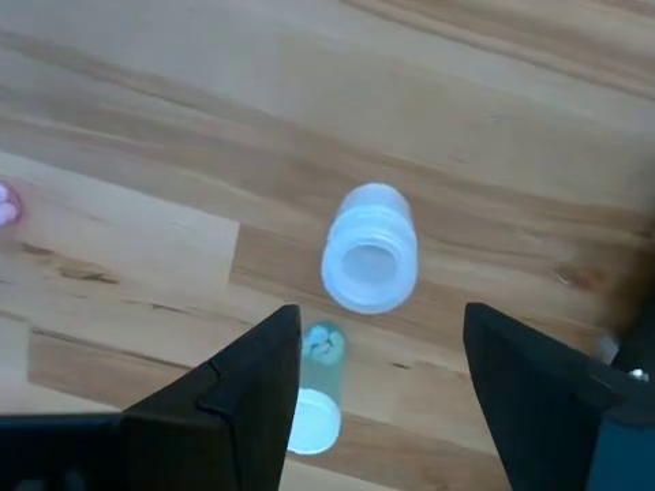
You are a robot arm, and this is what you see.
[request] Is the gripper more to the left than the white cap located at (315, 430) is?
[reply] no
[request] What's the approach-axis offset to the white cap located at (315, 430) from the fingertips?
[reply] 3.8 cm from the fingertips.
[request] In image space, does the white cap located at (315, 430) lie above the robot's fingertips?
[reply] No.
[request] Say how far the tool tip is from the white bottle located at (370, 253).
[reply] 4.1 cm from the fingertips.
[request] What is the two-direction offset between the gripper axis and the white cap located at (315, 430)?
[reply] You'd move 2.3 cm to the left and 7.0 cm down.
